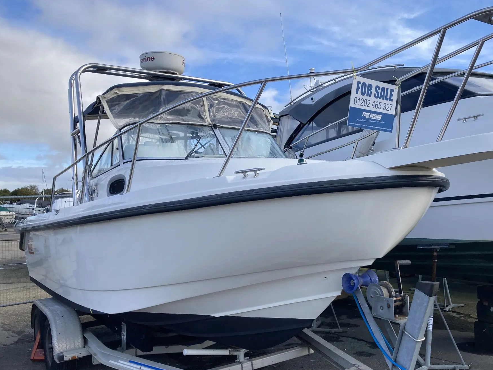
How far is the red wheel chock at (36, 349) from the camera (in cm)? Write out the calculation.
Edges: (39, 330), (39, 361)
Real size ≈ 28.9 cm
Size in pixels = 361 - 330 = 31 px
Focal length ≈ 430 px
Depth = focal length × real size / size in pixels = 430 × 28.9 / 31 = 400.9 cm
